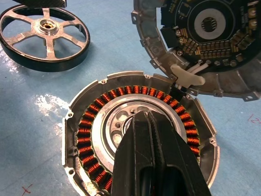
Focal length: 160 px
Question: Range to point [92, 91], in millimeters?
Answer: Around 121mm.

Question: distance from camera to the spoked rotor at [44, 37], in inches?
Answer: About 6in.

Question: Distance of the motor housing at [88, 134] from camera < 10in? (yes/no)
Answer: Yes.

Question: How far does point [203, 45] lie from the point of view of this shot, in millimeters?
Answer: It's 95mm away.

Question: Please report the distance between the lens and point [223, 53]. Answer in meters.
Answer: Its depth is about 0.09m.

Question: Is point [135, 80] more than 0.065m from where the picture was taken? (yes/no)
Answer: Yes.

